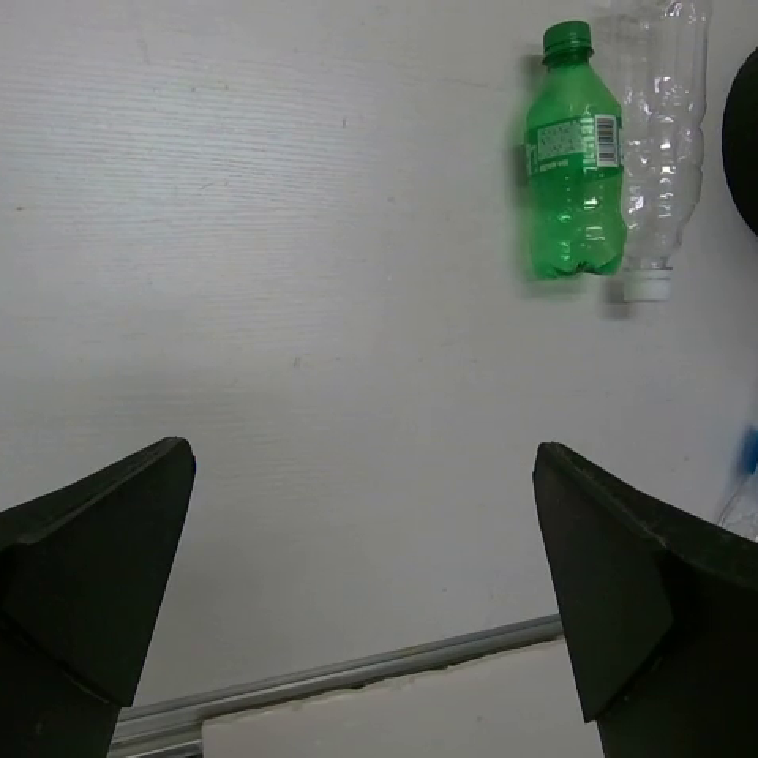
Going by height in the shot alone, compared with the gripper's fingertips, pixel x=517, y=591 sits lower.
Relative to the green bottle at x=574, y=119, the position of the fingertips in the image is lower.
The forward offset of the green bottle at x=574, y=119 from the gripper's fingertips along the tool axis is 286 mm.
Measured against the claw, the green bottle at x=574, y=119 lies right.
